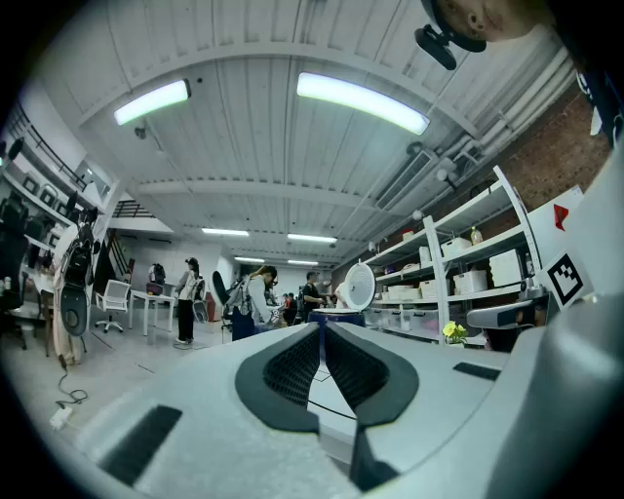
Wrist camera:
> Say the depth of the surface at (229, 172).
201.0 centimeters.
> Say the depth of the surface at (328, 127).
141.8 centimeters.
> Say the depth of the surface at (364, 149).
167.2 centimeters.
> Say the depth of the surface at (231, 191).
221.0 centimeters.
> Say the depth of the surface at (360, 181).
224.5 centimeters.
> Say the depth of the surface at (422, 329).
139.8 centimeters.
